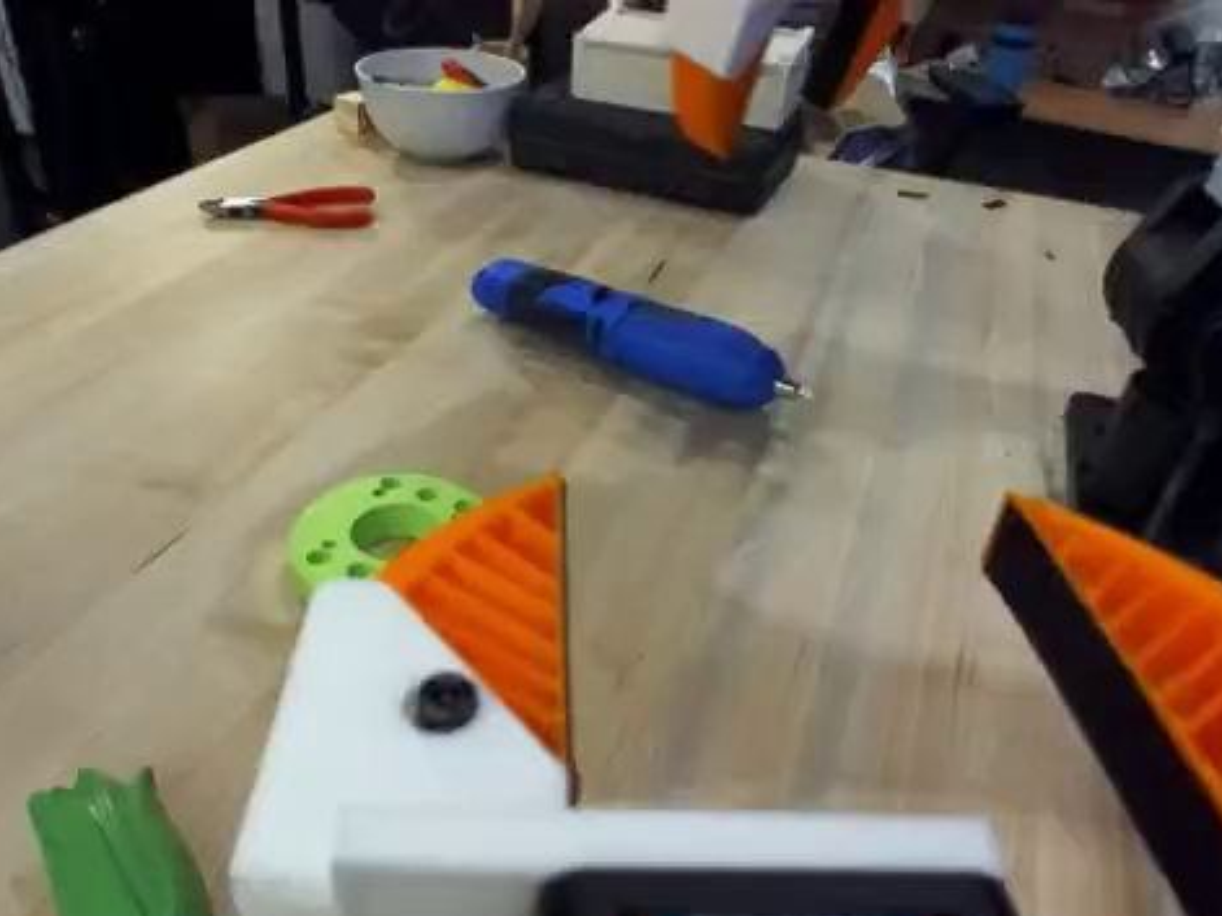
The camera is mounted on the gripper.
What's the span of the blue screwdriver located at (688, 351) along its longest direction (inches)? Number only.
8.6
